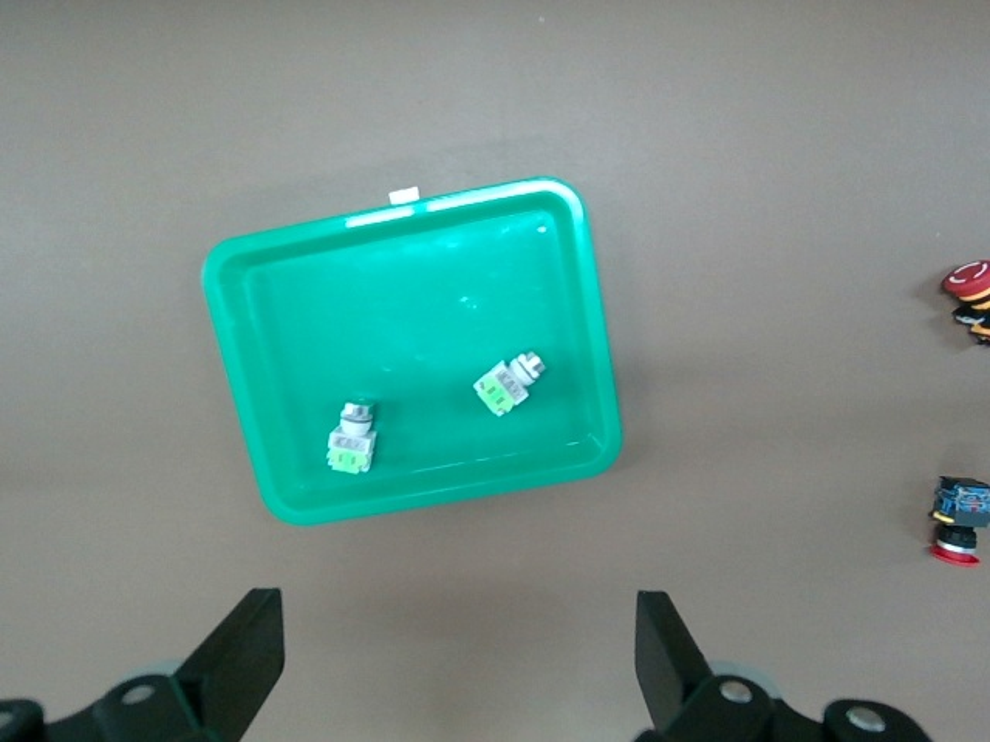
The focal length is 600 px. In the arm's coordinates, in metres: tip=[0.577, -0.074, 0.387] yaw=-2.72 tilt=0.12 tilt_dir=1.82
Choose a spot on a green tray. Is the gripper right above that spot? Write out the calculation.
Green tray: at (390, 305)
Going straight down, the gripper lands at: (497, 356)
Error right in the image ≈ -0.096 m
Error up in the image ≈ 0.048 m
Image right, in the arm's axes = (cos(yaw), sin(yaw)) = (cos(-2.72), sin(-2.72)) = (-0.912, -0.409)
Image up, in the arm's axes = (-sin(yaw), cos(yaw)) = (0.409, -0.912)
Move = error right * image right + error up * image up = -0.096 * (-0.912, -0.409) + 0.048 * (0.409, -0.912) = (0.107, -0.005) m
Goal = tip + move = (0.577, -0.074) + (0.107, -0.005) = (0.684, -0.079) m
Distance to move = sqrt(0.107^2 + (-0.005)^2) = 0.107 m
Lined up (within 0.02 m)? 0.107 >= 0.02, so no
